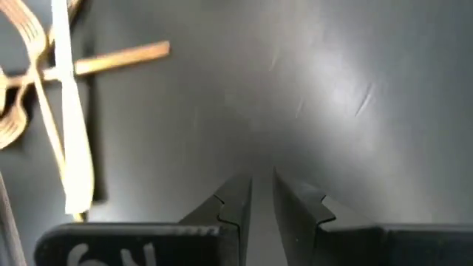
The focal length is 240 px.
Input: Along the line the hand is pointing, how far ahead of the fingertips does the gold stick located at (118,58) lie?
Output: 127 mm
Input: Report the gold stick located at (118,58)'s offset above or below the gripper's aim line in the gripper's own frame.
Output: 44 mm up
